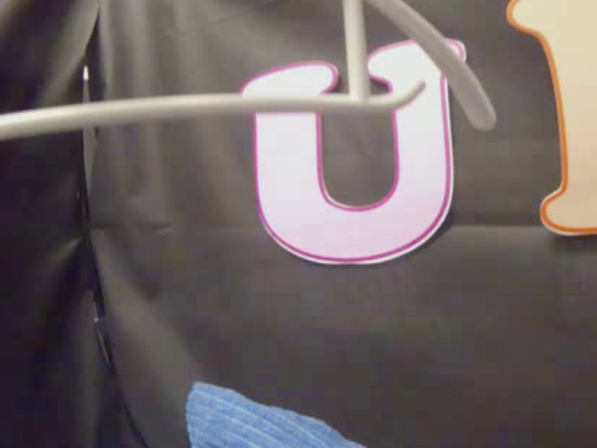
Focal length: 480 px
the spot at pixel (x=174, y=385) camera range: 29.3 inches
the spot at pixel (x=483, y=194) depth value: 18.7 inches
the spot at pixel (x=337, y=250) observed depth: 22.5 inches
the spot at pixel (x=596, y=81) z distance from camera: 14.8 inches
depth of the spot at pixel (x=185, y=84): 28.5 inches
